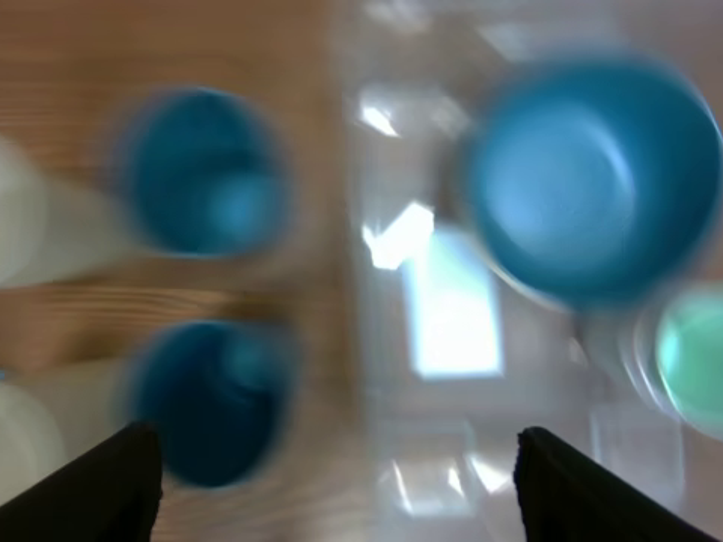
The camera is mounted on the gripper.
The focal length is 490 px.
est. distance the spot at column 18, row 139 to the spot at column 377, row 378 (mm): 361
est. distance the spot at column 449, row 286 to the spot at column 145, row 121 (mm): 252
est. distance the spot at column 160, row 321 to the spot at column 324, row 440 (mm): 170
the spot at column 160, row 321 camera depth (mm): 404
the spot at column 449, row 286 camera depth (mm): 399
